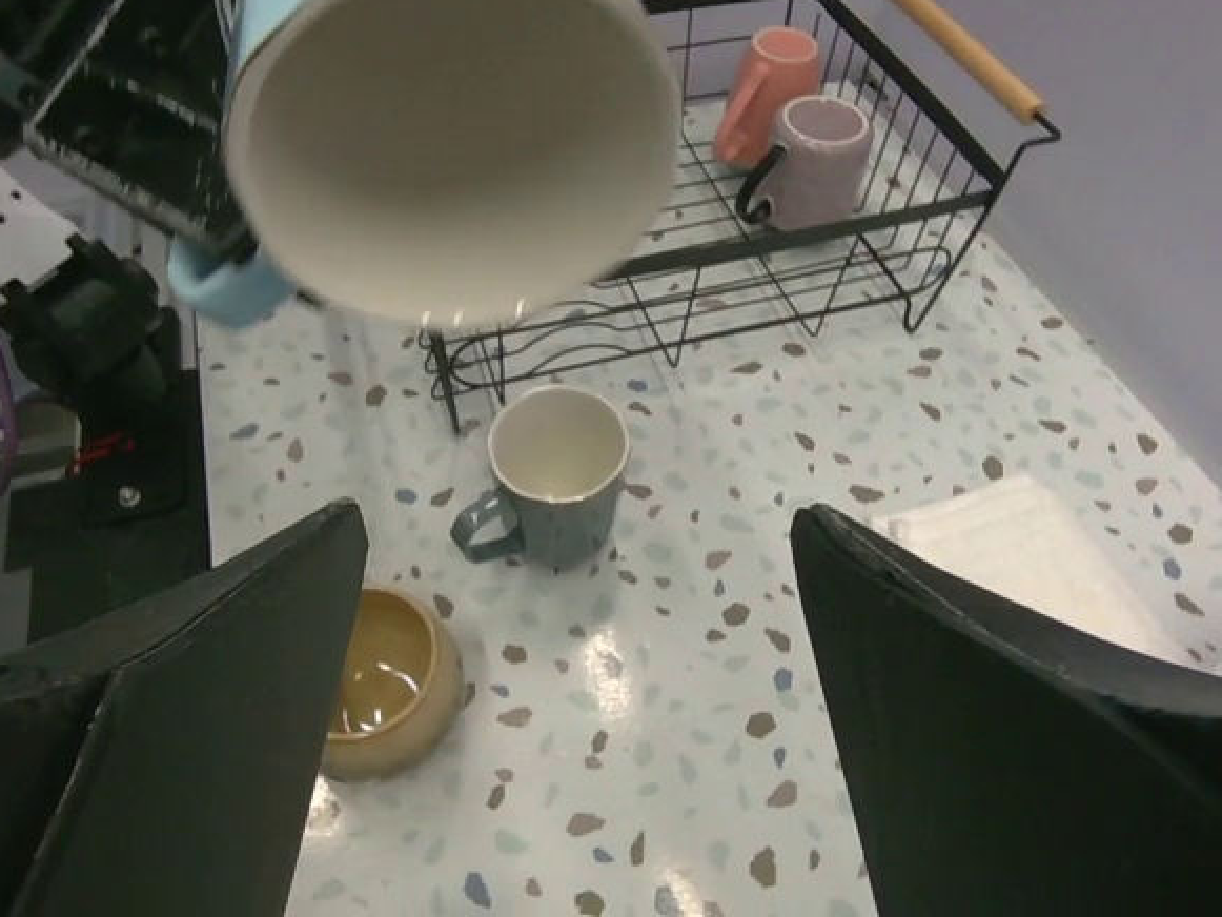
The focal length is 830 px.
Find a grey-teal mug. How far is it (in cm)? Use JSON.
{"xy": [558, 444], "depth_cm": 51.2}
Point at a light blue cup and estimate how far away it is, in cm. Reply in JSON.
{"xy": [446, 202], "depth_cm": 18.5}
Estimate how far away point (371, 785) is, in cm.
47.3
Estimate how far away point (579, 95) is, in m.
0.171
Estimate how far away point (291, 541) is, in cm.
12.1
